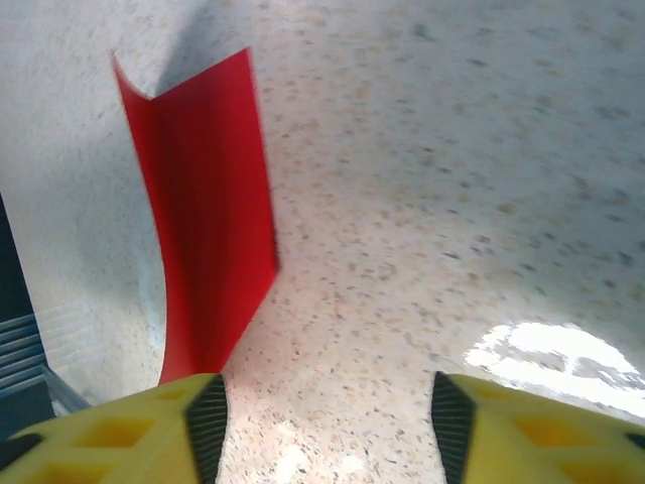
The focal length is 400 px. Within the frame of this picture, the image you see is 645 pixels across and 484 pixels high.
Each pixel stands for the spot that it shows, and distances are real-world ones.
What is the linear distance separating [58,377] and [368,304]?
664mm

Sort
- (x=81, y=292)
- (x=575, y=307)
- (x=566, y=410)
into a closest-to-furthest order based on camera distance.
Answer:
(x=566, y=410), (x=575, y=307), (x=81, y=292)

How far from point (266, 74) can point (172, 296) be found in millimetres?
136

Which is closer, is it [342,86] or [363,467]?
[342,86]

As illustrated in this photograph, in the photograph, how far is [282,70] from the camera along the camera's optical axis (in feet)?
0.51

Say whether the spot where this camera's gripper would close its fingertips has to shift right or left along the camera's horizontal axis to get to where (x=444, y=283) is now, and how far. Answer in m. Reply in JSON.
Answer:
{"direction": "right", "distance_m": 0.038}

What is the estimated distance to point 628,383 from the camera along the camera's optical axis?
0.10 metres

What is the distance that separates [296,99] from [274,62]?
0.75 inches

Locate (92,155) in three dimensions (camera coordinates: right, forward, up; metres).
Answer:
(-0.186, 0.314, 0.072)

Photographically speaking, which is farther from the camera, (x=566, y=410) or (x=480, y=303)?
(x=480, y=303)

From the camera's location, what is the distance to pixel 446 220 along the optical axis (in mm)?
124

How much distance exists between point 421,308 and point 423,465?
0.07m

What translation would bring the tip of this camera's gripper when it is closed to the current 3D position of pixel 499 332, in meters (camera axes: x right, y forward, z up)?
(0.052, 0.027, 0.008)

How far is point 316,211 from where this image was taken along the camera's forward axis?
0.16 meters

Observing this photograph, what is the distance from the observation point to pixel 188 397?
2.98 inches

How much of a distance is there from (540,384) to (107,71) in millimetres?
300

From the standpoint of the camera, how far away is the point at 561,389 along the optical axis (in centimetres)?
11.2

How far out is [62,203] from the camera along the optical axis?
15.53 inches

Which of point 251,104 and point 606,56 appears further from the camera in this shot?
point 251,104

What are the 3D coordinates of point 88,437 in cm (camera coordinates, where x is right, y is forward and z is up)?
(-3.9, 6.4, -3.1)

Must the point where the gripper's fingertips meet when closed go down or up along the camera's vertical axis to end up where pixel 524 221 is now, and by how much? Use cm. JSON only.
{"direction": "up", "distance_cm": 4.1}

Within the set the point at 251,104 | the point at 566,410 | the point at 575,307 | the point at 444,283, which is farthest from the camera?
the point at 251,104

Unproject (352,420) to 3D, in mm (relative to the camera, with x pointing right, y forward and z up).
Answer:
(13, 175, -78)

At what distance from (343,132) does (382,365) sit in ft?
0.30

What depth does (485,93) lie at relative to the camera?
10.8 cm

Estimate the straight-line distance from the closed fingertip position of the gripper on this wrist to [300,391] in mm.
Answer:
110

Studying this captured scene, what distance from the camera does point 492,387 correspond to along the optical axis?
0.261 feet
